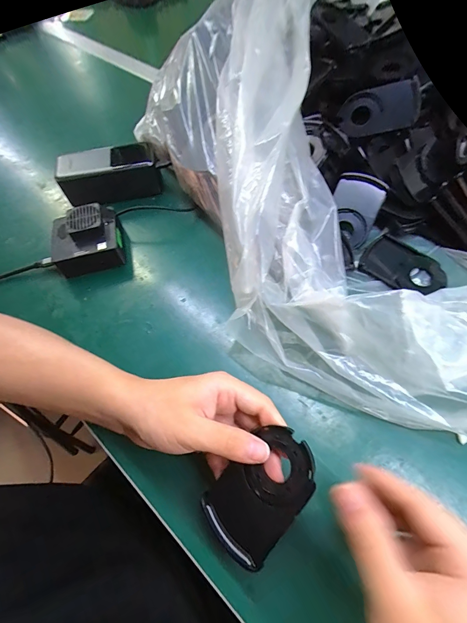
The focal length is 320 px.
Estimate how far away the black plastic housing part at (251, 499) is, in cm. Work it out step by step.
Edge pixels: (304, 441), (223, 546)
True span: about 9.4 cm
Span in the image = sqrt((304 - 223)^2 + (546 - 441)^2) = 133 px
Distance = focal length * true span / span in the image = 320 * 9.4 / 133 = 22.6 cm
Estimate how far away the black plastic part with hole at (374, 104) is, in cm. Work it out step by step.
Edge pixels: (338, 119), (421, 99)
True span: about 10.9 cm
Span in the image = sqrt((421 - 338)^2 + (119 - 99)^2) = 85 px
Distance = focal length * true span / span in the image = 320 * 10.9 / 85 = 41.0 cm
